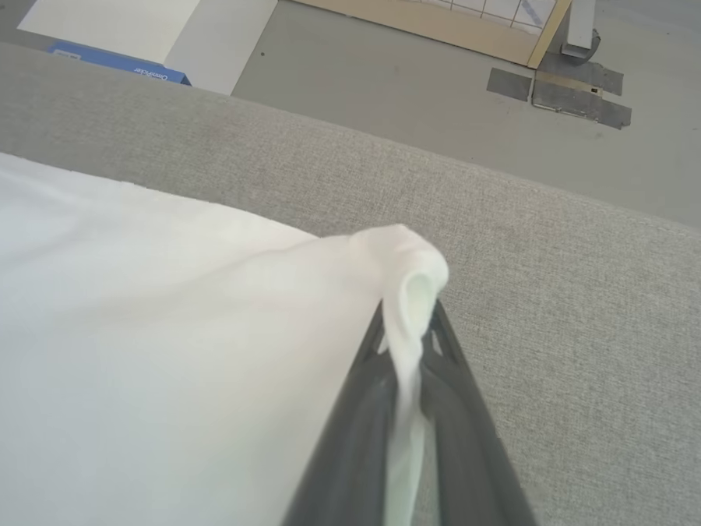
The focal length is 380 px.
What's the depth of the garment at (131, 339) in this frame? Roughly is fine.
It's about 0.17 metres away.
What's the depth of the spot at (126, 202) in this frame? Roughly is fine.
It's about 0.20 metres away.
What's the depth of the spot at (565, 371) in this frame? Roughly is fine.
It's about 0.17 metres away.
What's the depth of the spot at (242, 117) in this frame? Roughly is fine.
It's about 0.23 metres away.
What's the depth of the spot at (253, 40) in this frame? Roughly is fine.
It's about 0.64 metres away.
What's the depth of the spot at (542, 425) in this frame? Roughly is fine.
It's about 0.16 metres away.
